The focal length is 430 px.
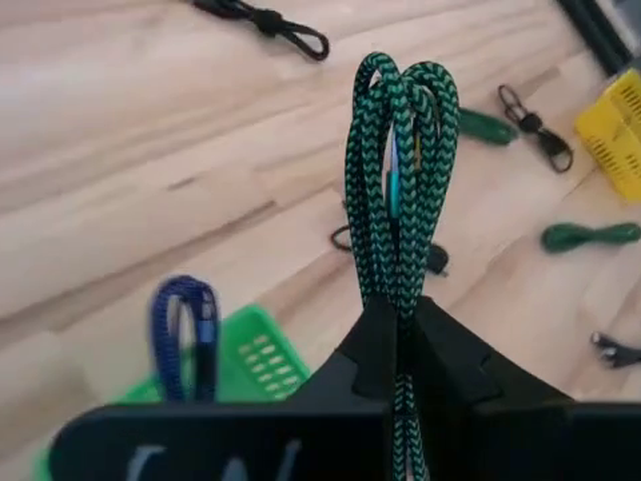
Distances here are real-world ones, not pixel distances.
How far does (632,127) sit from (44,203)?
2.189ft

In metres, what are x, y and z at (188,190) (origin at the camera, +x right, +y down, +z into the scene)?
(-0.087, -0.033, 0.298)

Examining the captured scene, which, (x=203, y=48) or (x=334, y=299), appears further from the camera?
(x=203, y=48)

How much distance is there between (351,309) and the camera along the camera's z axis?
0.317 metres

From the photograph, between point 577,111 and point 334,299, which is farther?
point 577,111

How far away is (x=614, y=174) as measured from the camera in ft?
1.677

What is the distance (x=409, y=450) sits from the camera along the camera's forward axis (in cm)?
9.7

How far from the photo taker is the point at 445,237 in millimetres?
376

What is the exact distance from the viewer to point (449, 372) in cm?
6.6

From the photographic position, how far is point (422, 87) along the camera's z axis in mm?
94

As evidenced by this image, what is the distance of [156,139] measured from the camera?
301 mm

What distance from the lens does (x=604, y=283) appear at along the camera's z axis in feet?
1.469

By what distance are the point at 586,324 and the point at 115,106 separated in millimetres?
458

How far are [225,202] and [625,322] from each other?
0.439 metres

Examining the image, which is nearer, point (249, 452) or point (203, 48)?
point (249, 452)

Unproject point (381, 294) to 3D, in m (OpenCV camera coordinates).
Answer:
(0.014, 0.013, 0.101)

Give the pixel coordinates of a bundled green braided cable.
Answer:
(395, 159)

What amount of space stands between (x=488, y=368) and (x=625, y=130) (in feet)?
1.815
